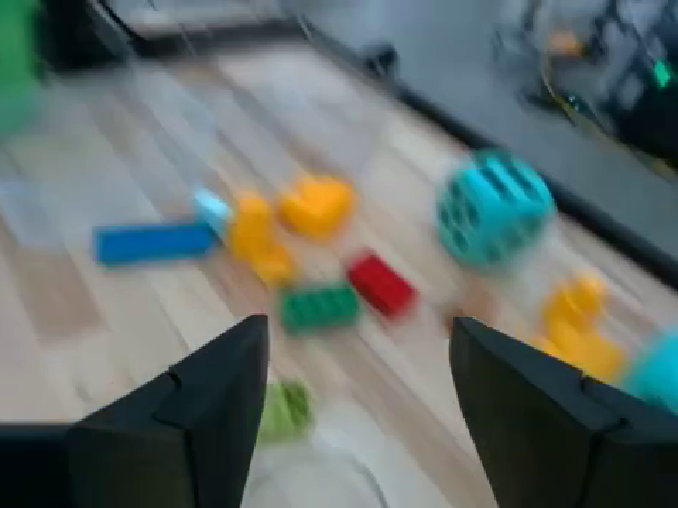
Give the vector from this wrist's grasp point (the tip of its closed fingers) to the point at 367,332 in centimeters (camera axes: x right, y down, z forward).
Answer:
(1.9, 4.8, 28.3)

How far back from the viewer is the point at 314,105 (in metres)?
0.650

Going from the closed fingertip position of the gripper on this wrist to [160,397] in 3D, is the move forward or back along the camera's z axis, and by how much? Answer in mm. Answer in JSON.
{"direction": "back", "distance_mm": 45}

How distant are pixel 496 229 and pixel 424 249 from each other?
0.254 ft

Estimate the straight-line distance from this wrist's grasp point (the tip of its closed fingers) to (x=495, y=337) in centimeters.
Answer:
3.1

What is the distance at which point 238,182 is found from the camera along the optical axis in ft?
1.648

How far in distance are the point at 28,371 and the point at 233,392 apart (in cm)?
31.9

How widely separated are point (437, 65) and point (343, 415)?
130.80 inches

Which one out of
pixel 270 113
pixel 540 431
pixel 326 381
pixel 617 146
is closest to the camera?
pixel 540 431

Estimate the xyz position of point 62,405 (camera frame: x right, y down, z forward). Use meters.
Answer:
(-0.189, 0.104, 0.302)

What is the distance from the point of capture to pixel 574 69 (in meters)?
3.460

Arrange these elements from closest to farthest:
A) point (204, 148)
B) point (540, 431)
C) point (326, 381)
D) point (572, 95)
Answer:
point (540, 431)
point (326, 381)
point (204, 148)
point (572, 95)

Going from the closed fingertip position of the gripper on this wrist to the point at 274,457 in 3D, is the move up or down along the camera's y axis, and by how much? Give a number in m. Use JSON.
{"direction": "down", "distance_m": 0.118}

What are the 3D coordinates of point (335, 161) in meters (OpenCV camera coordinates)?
(-0.005, -0.112, 0.560)

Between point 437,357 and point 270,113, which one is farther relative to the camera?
point 270,113

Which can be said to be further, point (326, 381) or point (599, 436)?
point (326, 381)

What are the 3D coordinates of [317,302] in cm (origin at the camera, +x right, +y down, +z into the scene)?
(-1.8, 4.0, 37.7)

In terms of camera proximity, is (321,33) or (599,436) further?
(321,33)

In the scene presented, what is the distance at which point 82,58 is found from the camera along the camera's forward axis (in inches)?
22.97

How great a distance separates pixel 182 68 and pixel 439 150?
390 millimetres

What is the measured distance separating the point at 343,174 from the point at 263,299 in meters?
0.213

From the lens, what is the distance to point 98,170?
478mm

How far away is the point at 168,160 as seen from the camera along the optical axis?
510mm

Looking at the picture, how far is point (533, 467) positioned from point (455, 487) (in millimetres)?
275

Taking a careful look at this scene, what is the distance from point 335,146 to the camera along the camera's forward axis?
0.585 metres

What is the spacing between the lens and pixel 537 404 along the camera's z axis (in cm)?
7.2

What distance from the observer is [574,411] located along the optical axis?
65 mm
